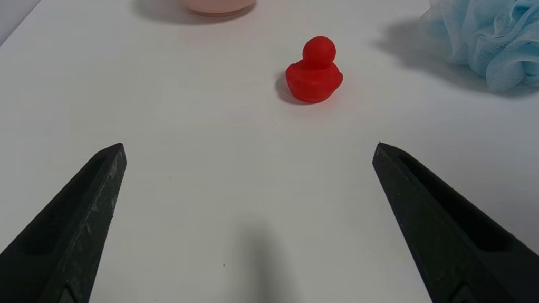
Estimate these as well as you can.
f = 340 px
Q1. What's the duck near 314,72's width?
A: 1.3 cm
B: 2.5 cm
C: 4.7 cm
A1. C

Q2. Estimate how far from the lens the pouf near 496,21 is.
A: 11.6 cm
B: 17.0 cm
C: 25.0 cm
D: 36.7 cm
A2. C

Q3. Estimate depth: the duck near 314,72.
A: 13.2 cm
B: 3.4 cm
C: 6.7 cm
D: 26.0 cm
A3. D

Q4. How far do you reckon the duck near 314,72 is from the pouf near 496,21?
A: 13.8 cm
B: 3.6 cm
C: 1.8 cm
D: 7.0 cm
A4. A

